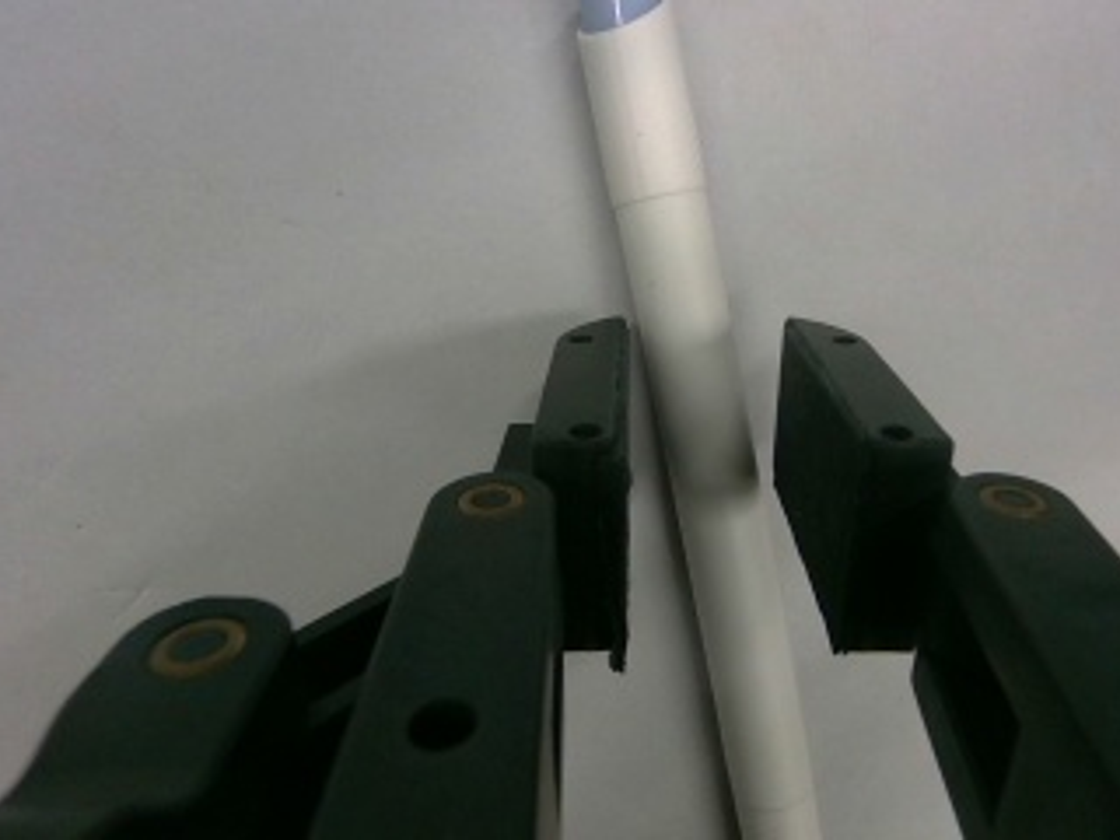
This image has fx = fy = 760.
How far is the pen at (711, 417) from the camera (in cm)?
9.9
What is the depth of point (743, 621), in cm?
10.5
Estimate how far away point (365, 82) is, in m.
0.10
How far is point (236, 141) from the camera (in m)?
0.10
